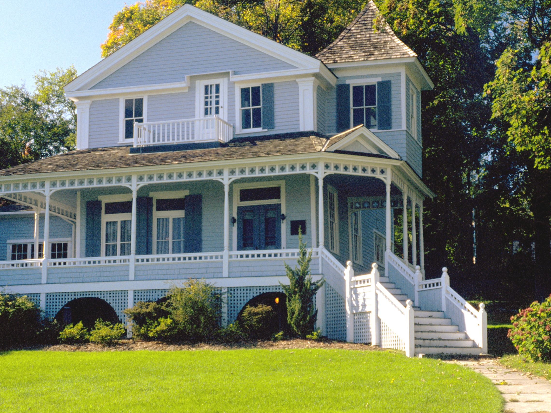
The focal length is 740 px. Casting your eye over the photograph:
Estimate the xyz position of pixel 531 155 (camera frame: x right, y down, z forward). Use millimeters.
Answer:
(7853, -1567, 22724)

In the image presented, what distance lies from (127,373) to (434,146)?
877 inches

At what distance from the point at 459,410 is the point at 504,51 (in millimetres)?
15421

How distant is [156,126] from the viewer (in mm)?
23505

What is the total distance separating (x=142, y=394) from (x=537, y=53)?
19.1m

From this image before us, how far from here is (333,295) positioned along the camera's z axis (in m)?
18.7

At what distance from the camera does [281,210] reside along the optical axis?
2190 cm

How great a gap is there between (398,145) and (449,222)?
43.3ft

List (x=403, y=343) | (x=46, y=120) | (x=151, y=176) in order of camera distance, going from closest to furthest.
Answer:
(x=403, y=343), (x=151, y=176), (x=46, y=120)

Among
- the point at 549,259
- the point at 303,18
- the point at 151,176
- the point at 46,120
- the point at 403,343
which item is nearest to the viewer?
the point at 403,343

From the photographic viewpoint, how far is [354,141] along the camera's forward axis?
2085 cm

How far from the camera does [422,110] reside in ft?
107

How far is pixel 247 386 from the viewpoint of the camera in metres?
11.5

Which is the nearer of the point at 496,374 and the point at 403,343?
the point at 496,374

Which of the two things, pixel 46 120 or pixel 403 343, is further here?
pixel 46 120

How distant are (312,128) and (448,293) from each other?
697 centimetres

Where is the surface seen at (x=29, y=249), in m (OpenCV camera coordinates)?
(-9.06, 1.59, 26.97)

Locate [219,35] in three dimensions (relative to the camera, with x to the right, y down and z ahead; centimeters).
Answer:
(-183, -565, 2420)

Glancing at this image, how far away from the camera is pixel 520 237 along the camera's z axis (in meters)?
29.0

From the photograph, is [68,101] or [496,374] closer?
[496,374]

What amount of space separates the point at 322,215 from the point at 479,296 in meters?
19.5

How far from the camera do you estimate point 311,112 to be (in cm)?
2289

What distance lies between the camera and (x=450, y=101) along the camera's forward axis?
31.8 meters
